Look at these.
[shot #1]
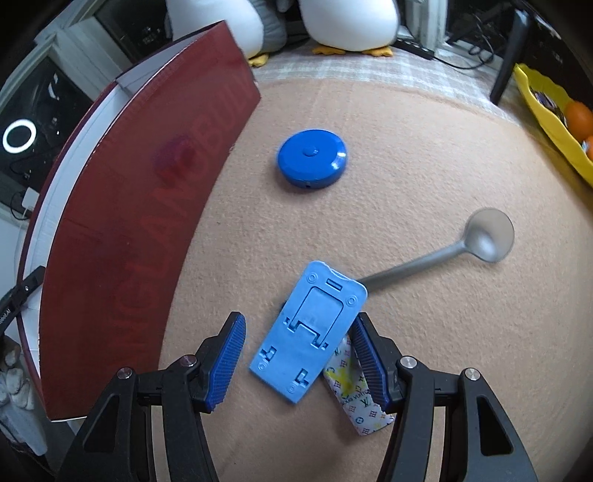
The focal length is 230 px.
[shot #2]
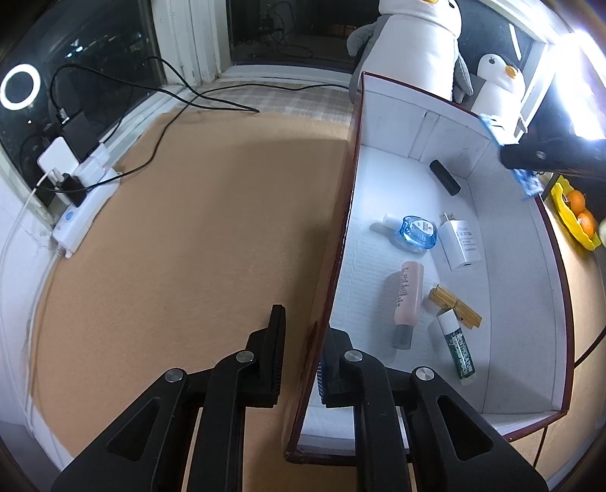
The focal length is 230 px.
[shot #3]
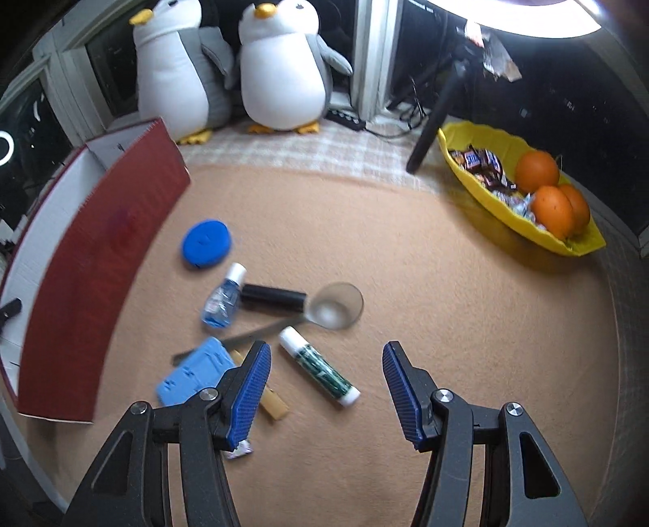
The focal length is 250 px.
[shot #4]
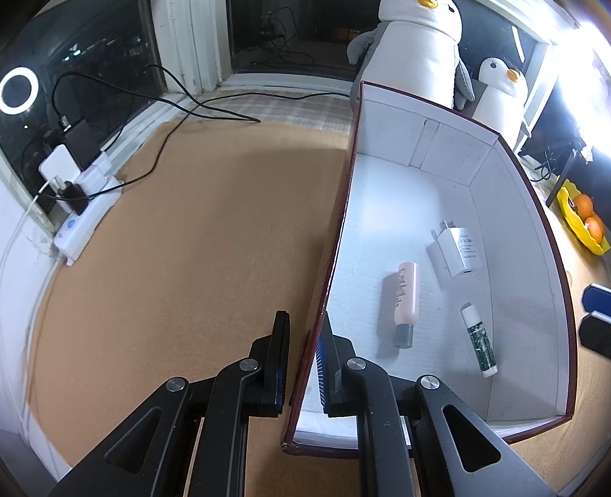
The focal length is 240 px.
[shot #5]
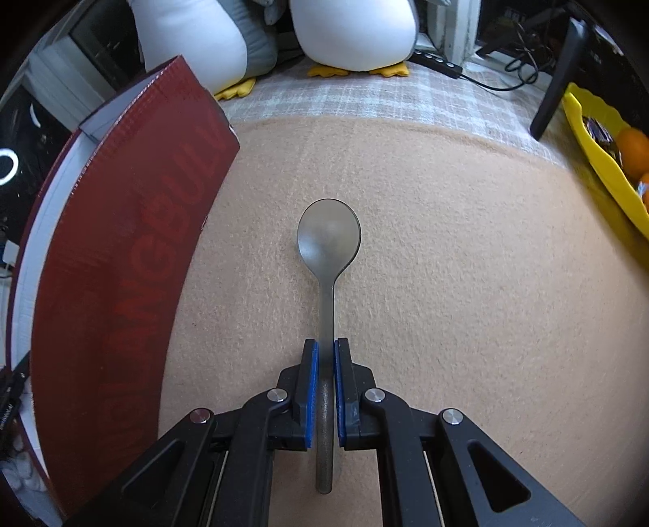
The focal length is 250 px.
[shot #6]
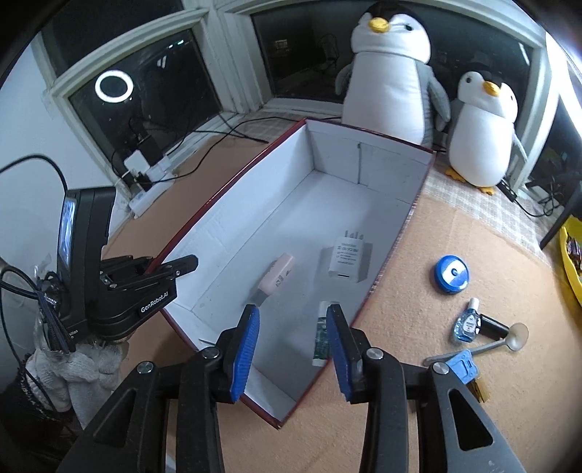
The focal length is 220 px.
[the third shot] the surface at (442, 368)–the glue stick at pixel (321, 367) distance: 99 mm
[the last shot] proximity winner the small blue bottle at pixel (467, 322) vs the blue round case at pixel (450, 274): the small blue bottle
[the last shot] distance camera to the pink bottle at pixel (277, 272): 260 mm
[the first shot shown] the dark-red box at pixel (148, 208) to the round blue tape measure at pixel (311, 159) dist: 111 mm
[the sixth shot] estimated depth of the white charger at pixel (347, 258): 247 mm
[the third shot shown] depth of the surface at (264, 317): 197 mm
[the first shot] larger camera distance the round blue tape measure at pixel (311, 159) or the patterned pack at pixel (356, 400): the round blue tape measure
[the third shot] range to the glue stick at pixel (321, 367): 165 mm
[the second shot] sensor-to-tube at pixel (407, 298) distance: 164 mm
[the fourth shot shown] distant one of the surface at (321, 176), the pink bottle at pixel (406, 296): the surface at (321, 176)
